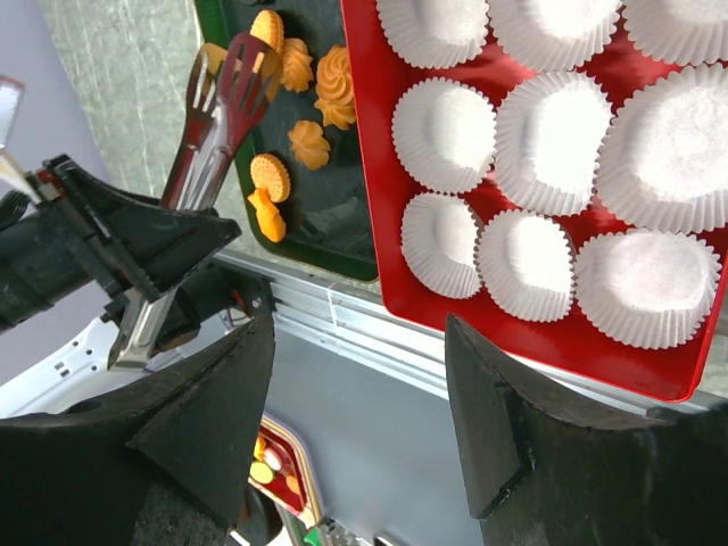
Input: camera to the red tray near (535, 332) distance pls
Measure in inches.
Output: ~11.8 in
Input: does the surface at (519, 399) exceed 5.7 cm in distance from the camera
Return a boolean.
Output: True
